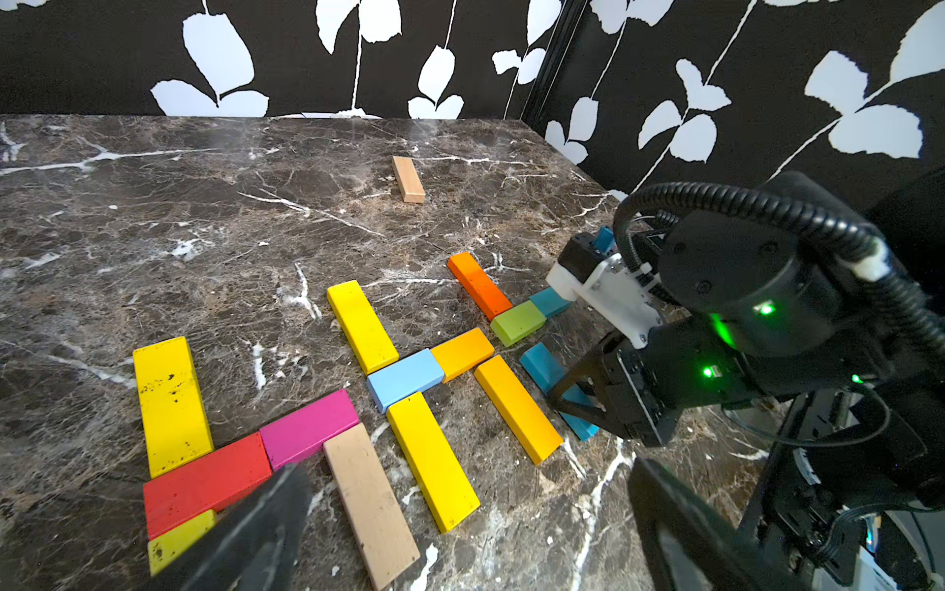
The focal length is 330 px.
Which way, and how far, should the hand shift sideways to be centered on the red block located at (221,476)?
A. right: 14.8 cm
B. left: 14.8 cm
B. left: 14.8 cm
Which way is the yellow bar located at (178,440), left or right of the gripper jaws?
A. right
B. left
B. left
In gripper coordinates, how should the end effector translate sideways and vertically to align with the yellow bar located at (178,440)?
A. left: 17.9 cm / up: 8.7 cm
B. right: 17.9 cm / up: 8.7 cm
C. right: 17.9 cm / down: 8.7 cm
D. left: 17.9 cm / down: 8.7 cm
D. left: 17.9 cm / down: 8.7 cm
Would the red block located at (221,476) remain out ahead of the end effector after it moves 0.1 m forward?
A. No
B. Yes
A. No
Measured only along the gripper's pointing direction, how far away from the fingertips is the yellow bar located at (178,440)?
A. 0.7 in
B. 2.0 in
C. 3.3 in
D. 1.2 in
C. 3.3 in
